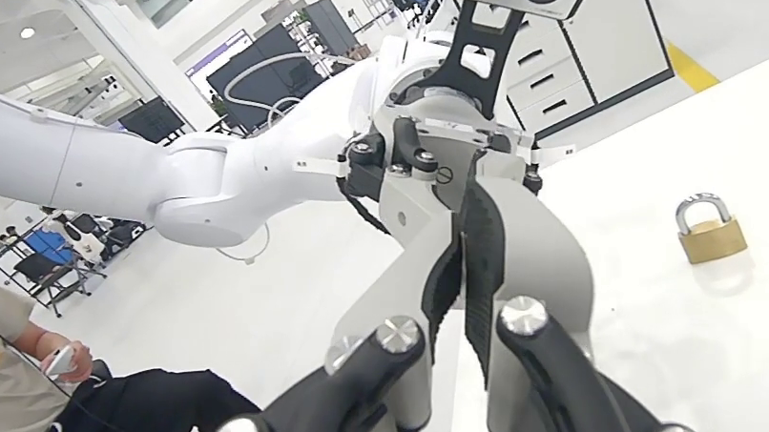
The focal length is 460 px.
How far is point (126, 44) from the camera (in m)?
4.832
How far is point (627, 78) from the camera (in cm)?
217.3
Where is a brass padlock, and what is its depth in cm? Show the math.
Pixel: (711, 240)
Edges: (679, 240), (731, 217)
Size in the image = √((731 − 679)² + (240 − 217)²) = 57 px
Real size ≈ 4.3 cm
Distance = focal length × real size / size in the image = 460 × 4.3 / 57 = 34.7 cm
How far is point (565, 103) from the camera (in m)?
2.246
